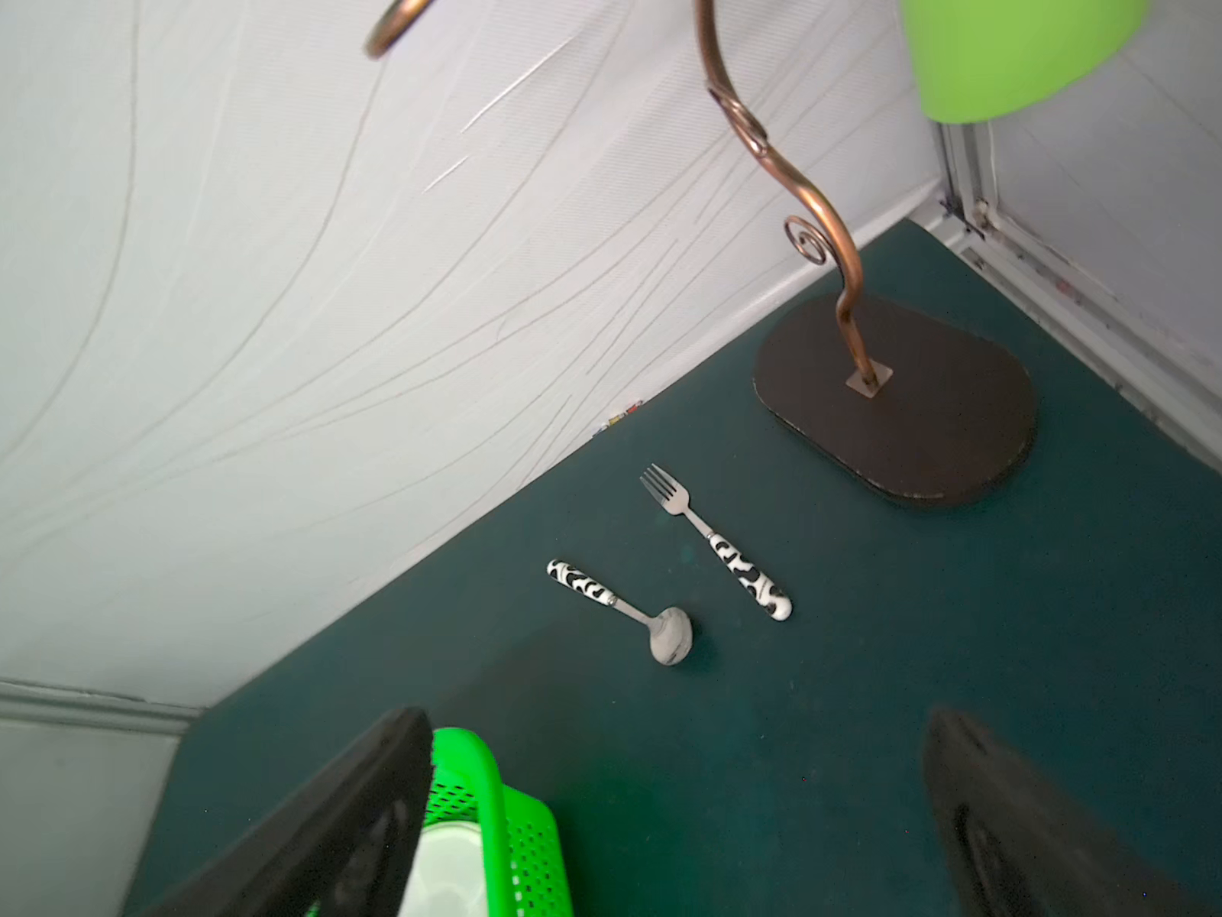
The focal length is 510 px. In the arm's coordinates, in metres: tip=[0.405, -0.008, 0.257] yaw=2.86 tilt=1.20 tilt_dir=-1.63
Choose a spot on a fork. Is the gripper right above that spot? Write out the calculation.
Fork: at (670, 494)
Going straight down, the gripper lands at: (912, 842)
Error right in the image ≈ -0.138 m
Error up in the image ≈ 0.237 m
Image right, in the arm's axes = (cos(yaw), sin(yaw)) = (cos(2.86), sin(2.86)) = (-0.961, 0.278)
Image up, in the arm's axes = (-sin(yaw), cos(yaw)) = (-0.278, -0.961)
Move = error right × image right + error up × image up = -0.138 × (-0.961, 0.278) + 0.237 × (-0.278, -0.961) = (0.067, -0.266) m
Target = tip + move = (0.405, -0.008) + (0.067, -0.266) = (0.472, -0.274) m
Distance to move = √(0.067² + (-0.266)²) = 0.274 m
Lined up (within 0.02 m)? 0.274 ≥ 0.02, so no
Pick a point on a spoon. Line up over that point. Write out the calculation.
Spoon: at (670, 628)
Going straight down, the gripper lands at: (912, 842)
Error right in the image ≈ -0.132 m
Error up in the image ≈ 0.120 m
Image right, in the arm's axes = (cos(yaw), sin(yaw)) = (cos(2.86), sin(2.86)) = (-0.961, 0.278)
Image up, in the arm's axes = (-sin(yaw), cos(yaw)) = (-0.278, -0.961)
Move = error right × image right + error up × image up = -0.132 × (-0.961, 0.278) + 0.120 × (-0.278, -0.961) = (0.093, -0.152) m
Target = tip + move = (0.405, -0.008) + (0.093, -0.152) = (0.498, -0.160) m
Distance to move = √(0.093² + (-0.152)²) = 0.178 m
Lined up to begin with (within 0.02 m)? 0.178 ≥ 0.02, so no
